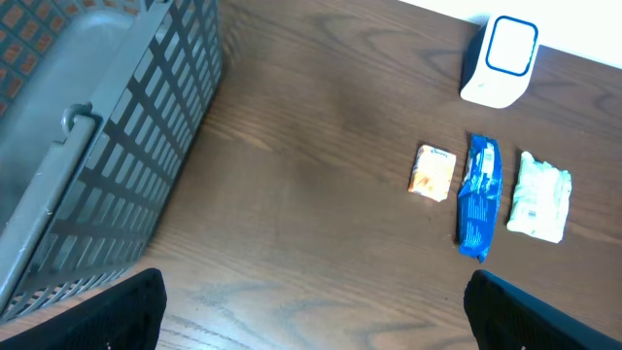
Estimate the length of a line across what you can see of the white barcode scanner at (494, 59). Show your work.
True size ≈ 10.3 cm
Opposite edges: (466, 52), (531, 69)
Size in the image = sqrt((531 - 466)^2 + (69 - 52)^2) = 67 px
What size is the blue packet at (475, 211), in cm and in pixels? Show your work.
True size ≈ 18.4 cm
Opposite edges: (467, 255), (491, 139)
Size in the image = sqrt((491 - 467)^2 + (255 - 139)^2) = 118 px
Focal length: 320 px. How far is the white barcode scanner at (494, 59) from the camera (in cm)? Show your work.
Distance from the camera = focal length * true size / size in the image = 320 * 10.3 / 67 = 49.2 cm
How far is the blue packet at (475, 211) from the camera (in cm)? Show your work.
Distance from the camera = focal length * true size / size in the image = 320 * 18.4 / 118 = 49.9 cm
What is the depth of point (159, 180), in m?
0.356
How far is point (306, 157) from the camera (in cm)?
48.4
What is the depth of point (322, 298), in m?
0.433
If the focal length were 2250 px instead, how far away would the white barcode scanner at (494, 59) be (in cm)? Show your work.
Distance from the camera = focal length * true size / size in the image = 2250 * 10.3 / 67 = 345.9 cm
